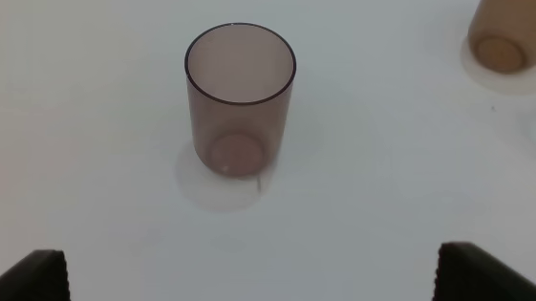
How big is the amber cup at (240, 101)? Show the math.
Physical span ≈ 10.4 cm
Edge pixels: (240, 23), (240, 176)
Span in the image = 176 − 23 = 153 px
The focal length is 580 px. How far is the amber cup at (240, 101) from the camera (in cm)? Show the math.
Depth = focal length × physical span / span in the image = 580 × 10.4 / 153 = 39.4 cm
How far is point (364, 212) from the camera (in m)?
0.383
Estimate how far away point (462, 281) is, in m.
0.100
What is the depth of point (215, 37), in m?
0.352
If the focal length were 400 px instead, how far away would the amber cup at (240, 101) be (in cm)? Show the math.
Depth = focal length × physical span / span in the image = 400 × 10.4 / 153 = 27.2 cm
